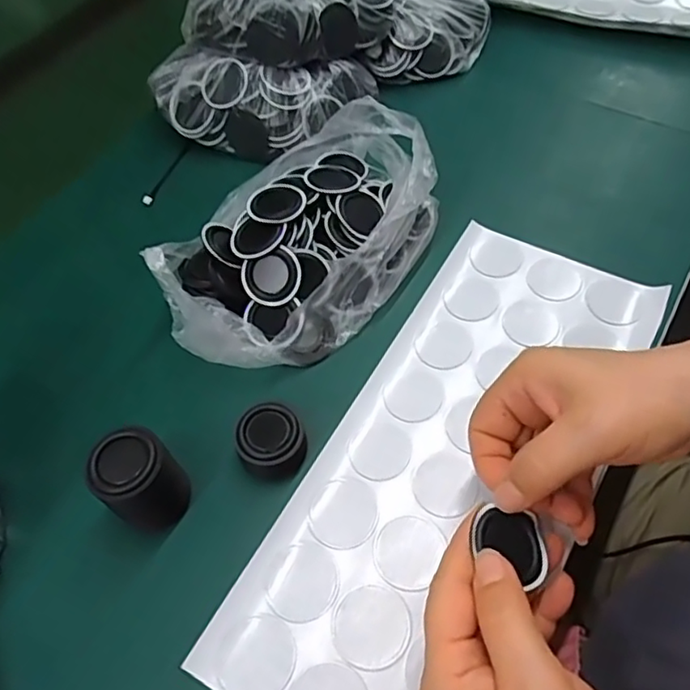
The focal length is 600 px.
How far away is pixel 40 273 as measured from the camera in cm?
44.9

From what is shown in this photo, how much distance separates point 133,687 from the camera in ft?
0.948

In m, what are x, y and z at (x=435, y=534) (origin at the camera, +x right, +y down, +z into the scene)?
(0.048, 0.101, 0.320)

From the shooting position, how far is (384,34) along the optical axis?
1.616ft

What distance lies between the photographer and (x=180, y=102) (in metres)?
0.470

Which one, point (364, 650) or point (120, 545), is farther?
point (120, 545)

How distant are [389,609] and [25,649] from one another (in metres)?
0.182

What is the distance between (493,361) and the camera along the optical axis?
1.229 feet

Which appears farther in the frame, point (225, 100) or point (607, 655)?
point (225, 100)

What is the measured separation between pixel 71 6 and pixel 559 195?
2.716ft

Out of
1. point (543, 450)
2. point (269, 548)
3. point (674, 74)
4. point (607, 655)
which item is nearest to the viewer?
point (543, 450)

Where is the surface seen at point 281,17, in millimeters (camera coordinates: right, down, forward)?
(-46, -239, 439)

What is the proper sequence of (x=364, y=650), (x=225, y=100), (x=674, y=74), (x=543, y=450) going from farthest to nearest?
(x=674, y=74) → (x=225, y=100) → (x=364, y=650) → (x=543, y=450)

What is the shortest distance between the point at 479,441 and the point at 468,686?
0.350 feet

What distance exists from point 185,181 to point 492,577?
378mm

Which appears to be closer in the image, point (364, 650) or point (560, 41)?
point (364, 650)

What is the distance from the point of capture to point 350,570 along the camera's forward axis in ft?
1.030

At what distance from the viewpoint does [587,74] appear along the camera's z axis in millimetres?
517

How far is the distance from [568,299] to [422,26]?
0.887 feet

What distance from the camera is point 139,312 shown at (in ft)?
1.338

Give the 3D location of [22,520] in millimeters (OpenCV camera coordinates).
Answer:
(-183, 99, 341)

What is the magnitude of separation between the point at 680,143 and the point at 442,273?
8.75 inches

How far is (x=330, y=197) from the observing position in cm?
40.5
